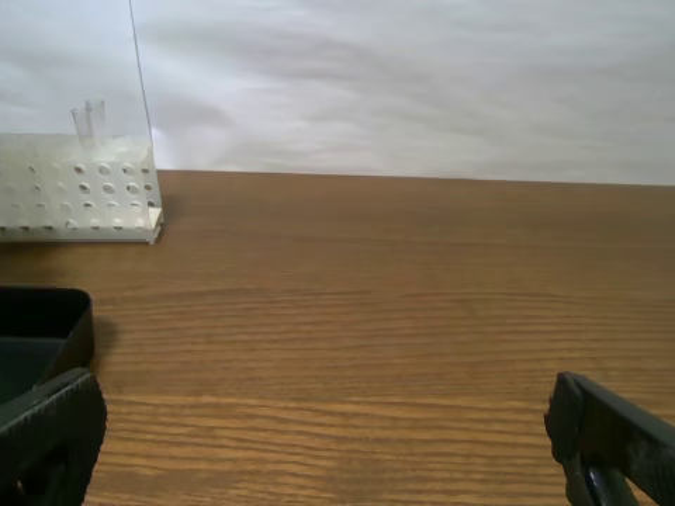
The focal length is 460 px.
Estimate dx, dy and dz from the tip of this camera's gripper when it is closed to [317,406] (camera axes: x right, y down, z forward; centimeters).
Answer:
(-1.1, 6.9, 19.9)

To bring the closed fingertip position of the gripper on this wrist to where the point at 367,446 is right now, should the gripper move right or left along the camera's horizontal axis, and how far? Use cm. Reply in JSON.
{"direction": "right", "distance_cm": 2.1}

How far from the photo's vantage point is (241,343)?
343 mm

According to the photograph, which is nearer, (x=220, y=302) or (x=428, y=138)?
(x=220, y=302)

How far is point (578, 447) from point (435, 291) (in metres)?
0.327

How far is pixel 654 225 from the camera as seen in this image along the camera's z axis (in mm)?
546

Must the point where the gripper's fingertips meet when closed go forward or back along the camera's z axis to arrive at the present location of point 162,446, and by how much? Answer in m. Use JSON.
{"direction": "forward", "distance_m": 0.169}

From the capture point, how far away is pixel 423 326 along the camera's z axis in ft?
1.223

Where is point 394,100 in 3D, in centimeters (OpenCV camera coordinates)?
(7.1, -19.2, 58.2)

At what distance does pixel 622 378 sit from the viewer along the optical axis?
1.103 feet

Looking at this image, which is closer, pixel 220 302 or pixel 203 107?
pixel 220 302

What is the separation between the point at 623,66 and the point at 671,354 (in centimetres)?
38.3

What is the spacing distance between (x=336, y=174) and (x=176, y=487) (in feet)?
1.485

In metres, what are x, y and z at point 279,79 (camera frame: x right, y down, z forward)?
(-0.072, -0.213, 0.564)

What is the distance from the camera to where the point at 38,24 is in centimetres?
52.1

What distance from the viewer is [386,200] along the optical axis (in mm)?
568

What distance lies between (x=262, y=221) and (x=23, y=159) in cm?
23.1

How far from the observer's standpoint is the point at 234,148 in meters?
0.609

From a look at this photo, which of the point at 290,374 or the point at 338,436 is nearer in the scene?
the point at 338,436

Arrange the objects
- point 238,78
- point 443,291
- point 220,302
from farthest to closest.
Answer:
1. point 238,78
2. point 443,291
3. point 220,302

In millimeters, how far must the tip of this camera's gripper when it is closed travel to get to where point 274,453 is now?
193

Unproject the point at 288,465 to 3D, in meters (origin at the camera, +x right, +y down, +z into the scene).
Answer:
(-0.028, 0.123, 0.262)

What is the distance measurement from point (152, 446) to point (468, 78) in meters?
0.523

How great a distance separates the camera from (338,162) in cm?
62.4

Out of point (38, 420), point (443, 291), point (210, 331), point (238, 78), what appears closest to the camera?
point (38, 420)

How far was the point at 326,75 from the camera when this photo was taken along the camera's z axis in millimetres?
564

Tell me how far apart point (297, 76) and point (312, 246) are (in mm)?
232
